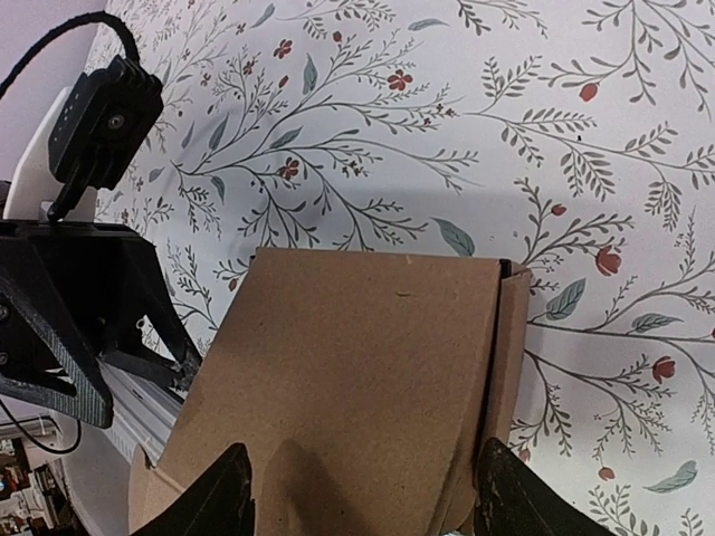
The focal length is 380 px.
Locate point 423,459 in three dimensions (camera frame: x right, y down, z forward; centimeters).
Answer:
(1.7, 5.0, 8.9)

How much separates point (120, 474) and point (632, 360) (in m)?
0.574

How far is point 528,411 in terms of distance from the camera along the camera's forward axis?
160 millimetres

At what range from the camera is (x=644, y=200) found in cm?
13.4

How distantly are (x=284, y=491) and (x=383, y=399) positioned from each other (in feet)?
0.140

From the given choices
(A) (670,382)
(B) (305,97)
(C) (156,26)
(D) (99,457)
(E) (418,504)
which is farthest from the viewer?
(D) (99,457)

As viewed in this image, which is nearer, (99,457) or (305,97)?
(305,97)

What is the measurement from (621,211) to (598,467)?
0.395ft

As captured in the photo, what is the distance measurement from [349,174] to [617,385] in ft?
0.583

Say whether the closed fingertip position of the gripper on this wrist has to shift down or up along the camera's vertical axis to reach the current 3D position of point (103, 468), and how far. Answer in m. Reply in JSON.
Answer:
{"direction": "down", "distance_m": 0.259}

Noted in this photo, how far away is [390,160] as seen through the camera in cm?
19.9

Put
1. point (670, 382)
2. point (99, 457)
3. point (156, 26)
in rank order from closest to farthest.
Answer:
point (670, 382) < point (156, 26) < point (99, 457)

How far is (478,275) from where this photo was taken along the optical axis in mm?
111

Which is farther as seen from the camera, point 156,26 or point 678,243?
point 156,26

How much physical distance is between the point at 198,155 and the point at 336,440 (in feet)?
0.875

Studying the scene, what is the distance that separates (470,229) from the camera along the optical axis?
0.580 ft

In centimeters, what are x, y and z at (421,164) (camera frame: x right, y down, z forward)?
(3.2, -5.2, 19.0)

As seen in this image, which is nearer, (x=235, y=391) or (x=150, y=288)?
(x=235, y=391)

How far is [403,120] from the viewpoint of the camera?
0.195m

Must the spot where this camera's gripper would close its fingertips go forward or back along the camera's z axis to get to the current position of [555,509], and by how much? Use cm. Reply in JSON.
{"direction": "back", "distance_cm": 3.7}

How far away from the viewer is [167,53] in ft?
1.103

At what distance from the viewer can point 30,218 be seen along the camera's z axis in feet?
0.438

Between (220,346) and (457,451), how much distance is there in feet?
0.322

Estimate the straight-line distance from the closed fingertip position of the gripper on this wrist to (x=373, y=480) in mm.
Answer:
7

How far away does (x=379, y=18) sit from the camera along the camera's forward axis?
202mm

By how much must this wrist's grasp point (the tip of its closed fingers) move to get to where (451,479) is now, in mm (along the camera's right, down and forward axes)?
(24, 4, -4)

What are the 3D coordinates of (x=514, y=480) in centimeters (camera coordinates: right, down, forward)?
(3.4, 4.6, 6.9)
